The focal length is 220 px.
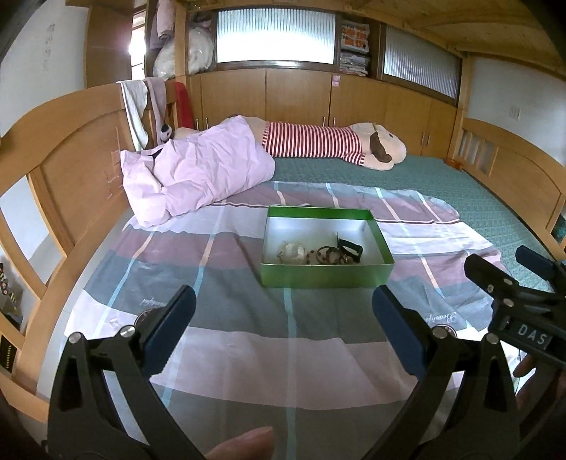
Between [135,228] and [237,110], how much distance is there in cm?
89.7

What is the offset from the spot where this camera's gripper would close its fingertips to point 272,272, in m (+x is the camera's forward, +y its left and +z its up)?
(0.279, 0.020, -0.057)

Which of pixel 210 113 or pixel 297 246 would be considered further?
pixel 210 113

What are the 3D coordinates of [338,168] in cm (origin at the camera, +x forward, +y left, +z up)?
(97.4, -25.6, 26.0)

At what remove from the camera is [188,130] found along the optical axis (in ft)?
2.96

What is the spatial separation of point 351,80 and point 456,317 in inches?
50.02

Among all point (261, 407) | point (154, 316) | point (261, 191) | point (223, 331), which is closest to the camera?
point (154, 316)

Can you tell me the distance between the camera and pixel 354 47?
1081mm

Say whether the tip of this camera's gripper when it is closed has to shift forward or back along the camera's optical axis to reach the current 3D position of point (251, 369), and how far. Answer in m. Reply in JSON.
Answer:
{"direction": "forward", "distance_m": 0.165}

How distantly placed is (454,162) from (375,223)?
4.427 feet

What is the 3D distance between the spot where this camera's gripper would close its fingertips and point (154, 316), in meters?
0.08

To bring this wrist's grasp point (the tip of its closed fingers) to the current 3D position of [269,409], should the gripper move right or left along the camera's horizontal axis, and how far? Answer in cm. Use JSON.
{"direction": "left", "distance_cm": 2.1}

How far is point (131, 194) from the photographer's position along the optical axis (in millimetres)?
543

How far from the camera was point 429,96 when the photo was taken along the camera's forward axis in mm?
1088

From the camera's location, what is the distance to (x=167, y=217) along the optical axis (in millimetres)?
595

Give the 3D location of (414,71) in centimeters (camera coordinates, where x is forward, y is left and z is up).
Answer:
(100.5, -90.1, 104.7)

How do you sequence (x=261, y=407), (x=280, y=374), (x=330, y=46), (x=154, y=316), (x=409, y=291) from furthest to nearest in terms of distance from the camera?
(x=330, y=46), (x=409, y=291), (x=280, y=374), (x=261, y=407), (x=154, y=316)

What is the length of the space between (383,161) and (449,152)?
0.92 meters

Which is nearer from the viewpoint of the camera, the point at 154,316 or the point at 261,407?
the point at 154,316

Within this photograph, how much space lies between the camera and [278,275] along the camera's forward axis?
416 millimetres

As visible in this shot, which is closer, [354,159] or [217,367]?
[217,367]

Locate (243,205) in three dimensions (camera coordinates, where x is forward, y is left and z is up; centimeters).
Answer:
(69.0, 12.7, 6.1)

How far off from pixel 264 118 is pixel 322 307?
1.11 meters

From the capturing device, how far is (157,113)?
704 millimetres

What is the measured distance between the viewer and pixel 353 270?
402 mm

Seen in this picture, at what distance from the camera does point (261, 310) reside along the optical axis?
0.40 meters

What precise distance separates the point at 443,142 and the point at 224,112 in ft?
5.23
